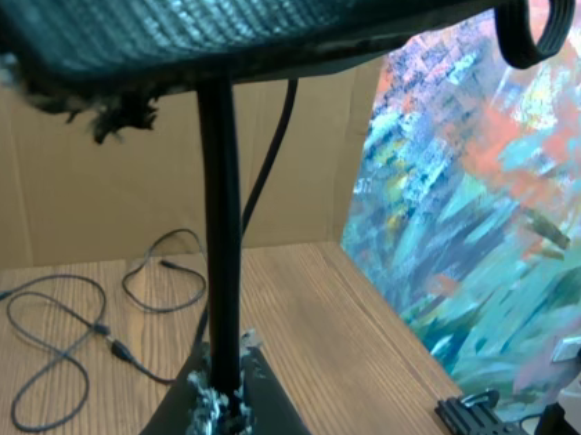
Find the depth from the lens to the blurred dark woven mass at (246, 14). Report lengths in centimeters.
That's 4.9 cm.
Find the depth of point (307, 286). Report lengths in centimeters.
That's 80.4 cm.
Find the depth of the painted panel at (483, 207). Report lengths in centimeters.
That's 109.8 cm.
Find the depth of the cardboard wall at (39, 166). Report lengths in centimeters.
That's 65.8 cm.
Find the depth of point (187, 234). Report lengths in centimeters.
That's 81.7 cm.
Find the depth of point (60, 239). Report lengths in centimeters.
That's 72.9 cm.
